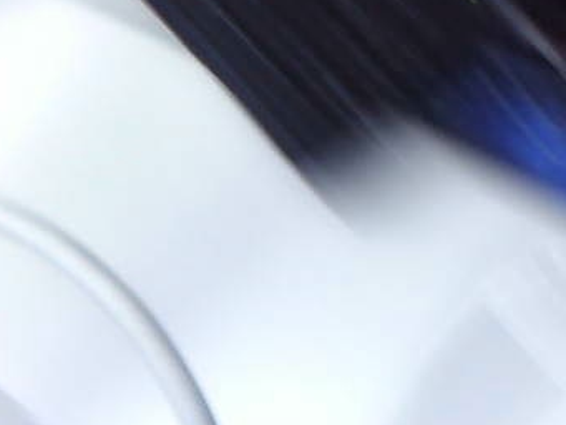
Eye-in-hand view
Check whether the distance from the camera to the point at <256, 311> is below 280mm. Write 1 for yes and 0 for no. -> 0
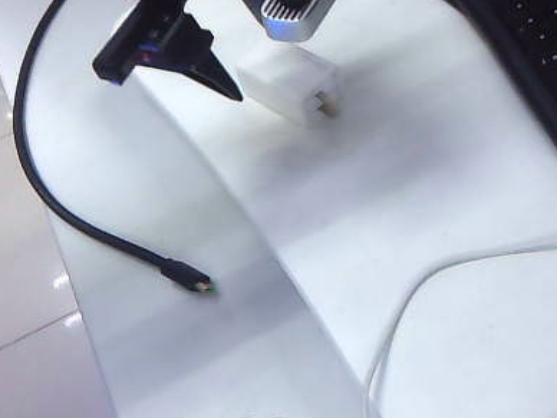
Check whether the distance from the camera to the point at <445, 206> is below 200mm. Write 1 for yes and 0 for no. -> 0
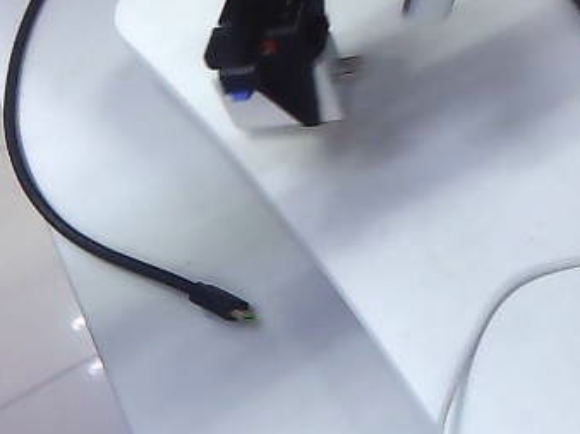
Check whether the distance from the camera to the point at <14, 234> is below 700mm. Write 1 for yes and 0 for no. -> 0
